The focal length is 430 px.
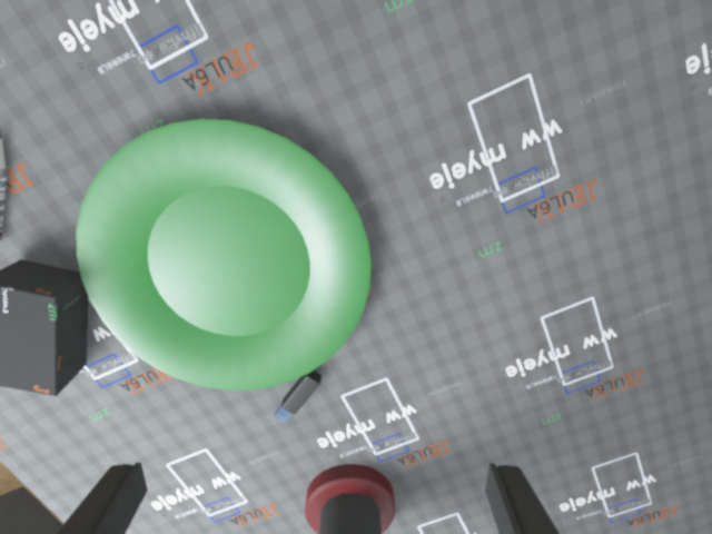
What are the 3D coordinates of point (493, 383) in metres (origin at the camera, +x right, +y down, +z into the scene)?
(0.126, 0.106, 0.398)

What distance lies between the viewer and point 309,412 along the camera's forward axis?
0.405 meters

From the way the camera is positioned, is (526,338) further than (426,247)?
Yes

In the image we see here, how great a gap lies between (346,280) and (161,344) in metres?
0.164

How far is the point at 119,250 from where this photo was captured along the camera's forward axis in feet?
1.089

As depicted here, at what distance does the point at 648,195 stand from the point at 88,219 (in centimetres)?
42.1

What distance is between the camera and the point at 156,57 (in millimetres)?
292

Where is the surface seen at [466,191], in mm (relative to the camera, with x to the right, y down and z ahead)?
(84, -57, 331)

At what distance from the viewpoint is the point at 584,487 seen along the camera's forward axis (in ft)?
1.473

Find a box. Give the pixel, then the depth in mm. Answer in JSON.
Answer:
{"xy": [41, 327], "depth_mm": 317}

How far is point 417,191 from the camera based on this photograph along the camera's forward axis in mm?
330

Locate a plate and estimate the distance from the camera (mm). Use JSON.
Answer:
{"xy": [223, 255], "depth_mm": 342}

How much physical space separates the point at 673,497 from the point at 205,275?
1.717ft

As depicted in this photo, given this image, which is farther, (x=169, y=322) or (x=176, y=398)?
(x=176, y=398)

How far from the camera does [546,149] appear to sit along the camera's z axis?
0.320 m

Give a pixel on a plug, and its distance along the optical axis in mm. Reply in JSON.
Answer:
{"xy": [298, 395], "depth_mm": 381}

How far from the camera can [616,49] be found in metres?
0.296

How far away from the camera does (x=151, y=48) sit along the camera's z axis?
0.953 feet

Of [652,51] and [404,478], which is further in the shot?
[404,478]

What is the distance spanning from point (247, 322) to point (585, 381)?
309 mm
